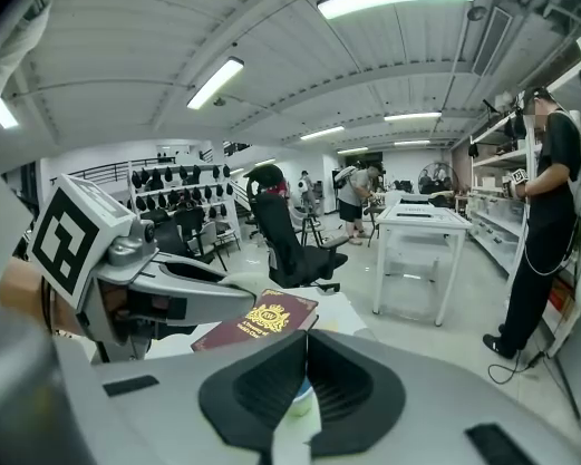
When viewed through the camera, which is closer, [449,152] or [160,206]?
[160,206]

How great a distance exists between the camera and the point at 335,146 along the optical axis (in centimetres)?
514.4

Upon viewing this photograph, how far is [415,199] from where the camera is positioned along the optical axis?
980 mm

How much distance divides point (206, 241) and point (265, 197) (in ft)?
4.458

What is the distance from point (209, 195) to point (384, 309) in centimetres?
351.6

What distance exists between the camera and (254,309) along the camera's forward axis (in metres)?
0.333

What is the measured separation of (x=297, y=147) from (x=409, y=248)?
486.4 cm

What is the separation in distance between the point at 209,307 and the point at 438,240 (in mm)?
1464

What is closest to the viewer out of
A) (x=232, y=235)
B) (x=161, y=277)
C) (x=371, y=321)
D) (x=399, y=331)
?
(x=161, y=277)

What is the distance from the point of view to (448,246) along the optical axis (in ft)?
2.822

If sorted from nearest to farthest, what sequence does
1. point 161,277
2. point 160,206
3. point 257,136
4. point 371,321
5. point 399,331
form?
point 161,277 → point 399,331 → point 371,321 → point 160,206 → point 257,136

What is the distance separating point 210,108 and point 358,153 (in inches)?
170.94

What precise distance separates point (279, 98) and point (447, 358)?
4.234 metres

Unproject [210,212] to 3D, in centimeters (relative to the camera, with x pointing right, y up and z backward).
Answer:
(-166.9, 43.3, -338.4)

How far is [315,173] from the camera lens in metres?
4.895

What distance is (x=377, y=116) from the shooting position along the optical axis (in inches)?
140.84

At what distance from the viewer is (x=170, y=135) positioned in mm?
3125

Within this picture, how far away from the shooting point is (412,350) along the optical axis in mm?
767

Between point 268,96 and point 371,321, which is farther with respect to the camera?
point 268,96

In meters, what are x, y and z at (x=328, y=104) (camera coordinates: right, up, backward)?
(0.749, 2.791, -3.152)

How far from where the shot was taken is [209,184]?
10.991ft

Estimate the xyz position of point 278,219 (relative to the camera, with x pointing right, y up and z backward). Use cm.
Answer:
(-7.3, 8.0, -100.5)

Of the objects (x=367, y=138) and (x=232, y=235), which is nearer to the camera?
(x=232, y=235)
